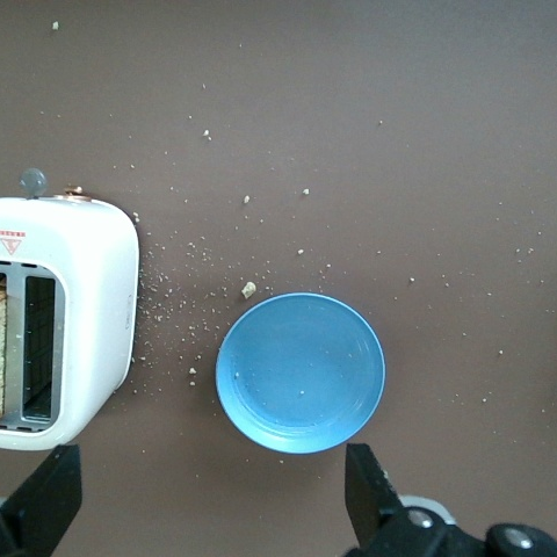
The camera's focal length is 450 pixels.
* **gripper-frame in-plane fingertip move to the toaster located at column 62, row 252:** left: 137 mm and up: 70 mm
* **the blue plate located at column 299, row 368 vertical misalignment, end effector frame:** down: 73 mm
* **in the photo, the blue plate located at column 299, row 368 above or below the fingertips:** above
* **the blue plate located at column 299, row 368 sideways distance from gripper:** right: 78 mm
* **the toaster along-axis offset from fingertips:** 206 mm
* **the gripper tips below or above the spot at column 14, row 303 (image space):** below
